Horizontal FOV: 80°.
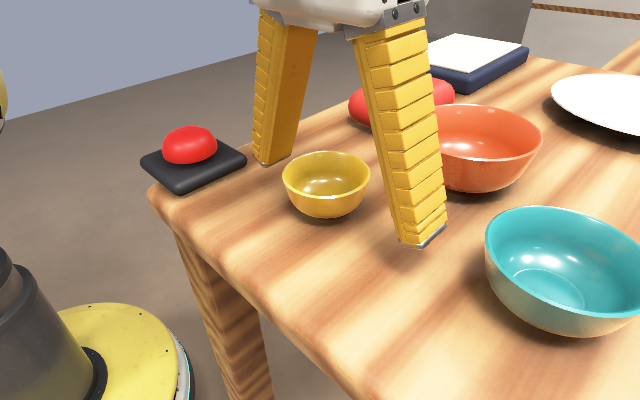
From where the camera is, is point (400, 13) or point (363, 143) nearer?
point (400, 13)

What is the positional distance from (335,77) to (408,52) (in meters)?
2.794

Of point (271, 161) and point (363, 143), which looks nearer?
point (271, 161)

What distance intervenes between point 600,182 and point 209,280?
356 mm

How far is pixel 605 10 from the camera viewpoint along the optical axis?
7.268 ft

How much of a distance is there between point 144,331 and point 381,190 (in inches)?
27.89

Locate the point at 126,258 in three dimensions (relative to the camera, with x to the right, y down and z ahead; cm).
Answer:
(-69.5, 21.0, 137.2)

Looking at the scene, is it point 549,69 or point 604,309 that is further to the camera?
point 549,69

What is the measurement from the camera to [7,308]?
0.535m

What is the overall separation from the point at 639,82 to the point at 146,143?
2.104 m

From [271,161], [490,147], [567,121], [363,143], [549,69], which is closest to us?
[271,161]

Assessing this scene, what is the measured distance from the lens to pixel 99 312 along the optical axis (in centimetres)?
85.4

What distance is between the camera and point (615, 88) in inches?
17.75

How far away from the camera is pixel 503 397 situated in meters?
0.182

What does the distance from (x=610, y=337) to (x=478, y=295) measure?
0.068 meters

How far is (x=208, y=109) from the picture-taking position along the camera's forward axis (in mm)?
2430

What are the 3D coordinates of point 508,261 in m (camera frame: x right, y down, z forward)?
(0.117, 0.038, 0.238)

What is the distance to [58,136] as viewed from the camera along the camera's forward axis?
7.154ft

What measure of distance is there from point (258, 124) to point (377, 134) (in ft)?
0.357

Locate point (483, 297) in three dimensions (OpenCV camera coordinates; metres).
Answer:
(0.098, 0.059, 0.230)

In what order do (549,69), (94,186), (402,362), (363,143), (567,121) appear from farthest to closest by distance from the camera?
(94,186)
(549,69)
(567,121)
(363,143)
(402,362)

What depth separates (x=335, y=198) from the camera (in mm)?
261

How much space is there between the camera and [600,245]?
0.222 metres
